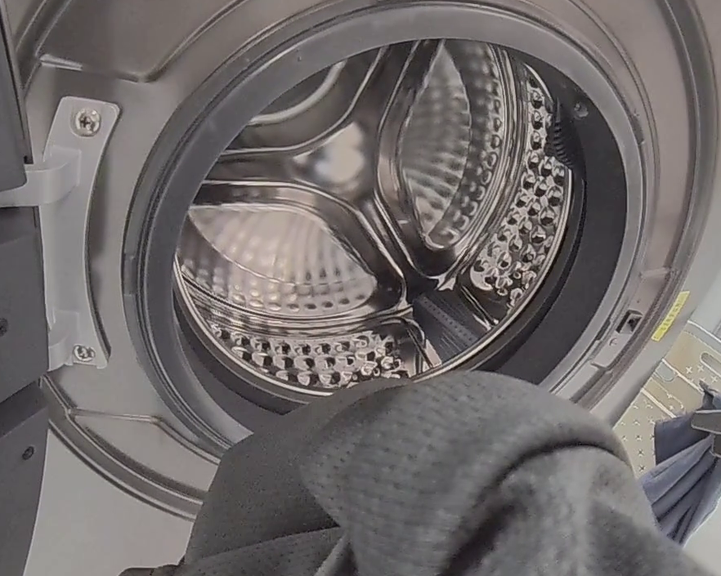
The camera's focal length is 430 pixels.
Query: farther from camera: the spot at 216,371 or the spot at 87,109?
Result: the spot at 216,371
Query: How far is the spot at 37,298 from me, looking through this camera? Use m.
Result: ~0.134 metres
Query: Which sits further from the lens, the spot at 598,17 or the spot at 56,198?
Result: the spot at 598,17
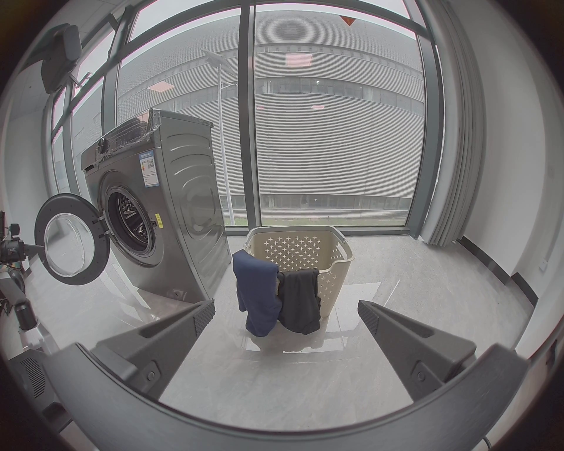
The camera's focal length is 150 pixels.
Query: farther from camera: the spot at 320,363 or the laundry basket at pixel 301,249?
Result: the laundry basket at pixel 301,249
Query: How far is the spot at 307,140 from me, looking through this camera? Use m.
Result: ~1.008 metres
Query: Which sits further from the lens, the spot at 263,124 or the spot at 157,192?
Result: the spot at 263,124
